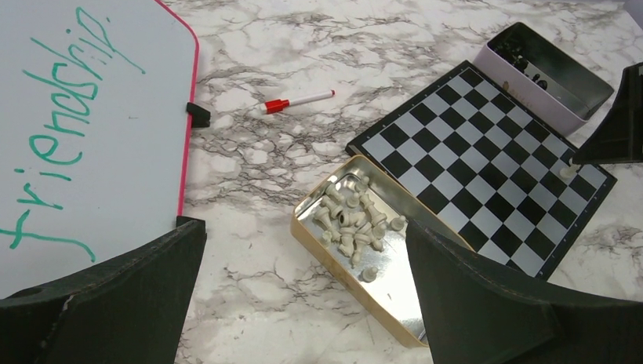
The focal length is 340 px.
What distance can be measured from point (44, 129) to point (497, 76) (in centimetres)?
58.0

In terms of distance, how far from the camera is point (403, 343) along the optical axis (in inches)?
13.75

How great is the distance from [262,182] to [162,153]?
116mm

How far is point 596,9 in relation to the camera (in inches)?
28.29

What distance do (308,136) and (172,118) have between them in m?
0.17

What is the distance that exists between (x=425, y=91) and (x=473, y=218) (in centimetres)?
20.4

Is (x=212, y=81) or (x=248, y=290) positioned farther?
(x=212, y=81)

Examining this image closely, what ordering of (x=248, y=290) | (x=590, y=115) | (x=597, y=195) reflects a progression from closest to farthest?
(x=248, y=290) < (x=597, y=195) < (x=590, y=115)

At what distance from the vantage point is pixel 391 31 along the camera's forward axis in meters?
0.59

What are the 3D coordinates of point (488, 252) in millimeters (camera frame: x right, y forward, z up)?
(198, 399, -84)

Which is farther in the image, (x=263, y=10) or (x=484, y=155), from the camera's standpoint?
(x=263, y=10)

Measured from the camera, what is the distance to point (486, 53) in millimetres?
532

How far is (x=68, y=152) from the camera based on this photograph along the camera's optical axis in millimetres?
279

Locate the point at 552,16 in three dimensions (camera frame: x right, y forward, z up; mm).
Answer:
(468, 684, 336)

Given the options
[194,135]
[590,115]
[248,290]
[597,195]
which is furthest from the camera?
[590,115]

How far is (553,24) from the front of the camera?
669 mm

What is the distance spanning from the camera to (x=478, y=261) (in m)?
0.10

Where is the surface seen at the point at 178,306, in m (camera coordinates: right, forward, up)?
(-0.051, 0.120, -0.044)

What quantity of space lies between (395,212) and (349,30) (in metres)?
0.33

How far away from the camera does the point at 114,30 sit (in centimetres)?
35.5

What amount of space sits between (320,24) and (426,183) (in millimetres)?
326

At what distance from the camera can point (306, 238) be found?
36.7 cm

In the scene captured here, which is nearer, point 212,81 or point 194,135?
point 194,135
